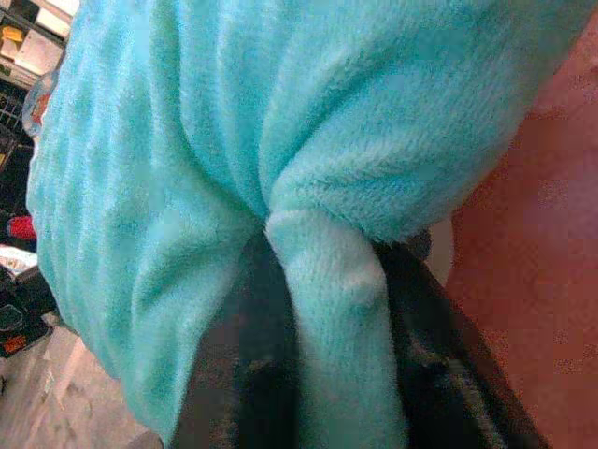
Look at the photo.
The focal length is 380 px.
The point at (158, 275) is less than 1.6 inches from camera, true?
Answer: no
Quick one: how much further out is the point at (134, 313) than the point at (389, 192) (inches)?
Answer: approx. 1.5 inches
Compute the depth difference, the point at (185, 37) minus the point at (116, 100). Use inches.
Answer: approx. -0.9 inches
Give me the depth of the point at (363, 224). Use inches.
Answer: approx. 2.6 inches
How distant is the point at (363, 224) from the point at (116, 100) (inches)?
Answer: approx. 3.3 inches
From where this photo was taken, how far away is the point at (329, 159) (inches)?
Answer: approx. 2.5 inches
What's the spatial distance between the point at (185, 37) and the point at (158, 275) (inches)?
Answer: approx. 2.2 inches
